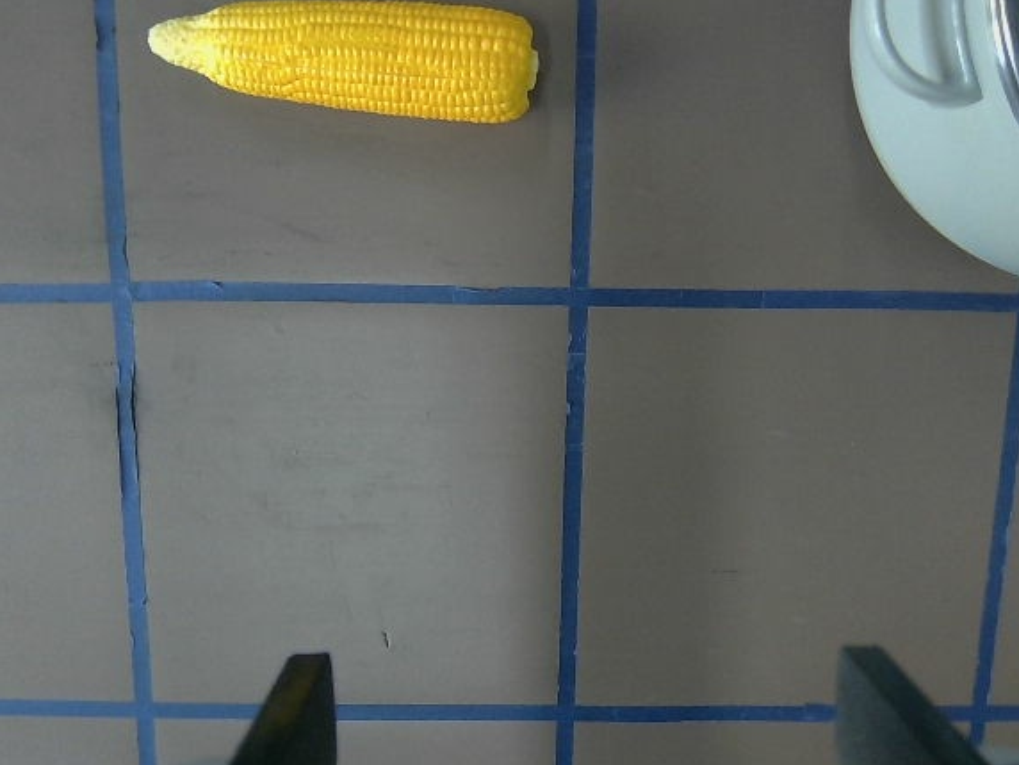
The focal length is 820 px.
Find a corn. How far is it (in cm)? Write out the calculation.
Position in the image: (348, 59)
Edges: (148, 36), (538, 70)
Size in pixels = sqrt((538 - 148)**2 + (70 - 36)**2) = 391 px
Actual size ~ 18.5 cm
Distance from the camera = focal length * actual size / size in pixels = 820 * 18.5 / 391 = 38.8 cm
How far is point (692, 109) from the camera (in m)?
0.419
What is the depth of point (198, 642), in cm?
46.2
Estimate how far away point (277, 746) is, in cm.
11.5
